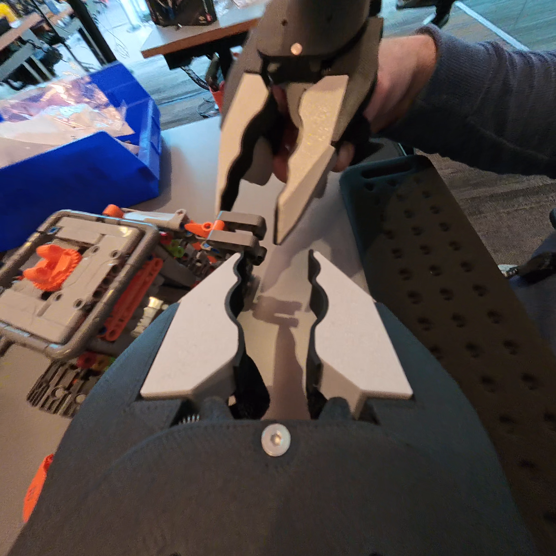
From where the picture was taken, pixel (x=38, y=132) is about 0.273m away.
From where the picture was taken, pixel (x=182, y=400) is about 0.061m away.
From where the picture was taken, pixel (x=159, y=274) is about 0.159m away.
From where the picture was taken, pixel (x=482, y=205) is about 1.097m away.
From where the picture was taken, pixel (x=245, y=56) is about 0.159m away.
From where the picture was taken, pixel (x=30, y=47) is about 1.706m away.
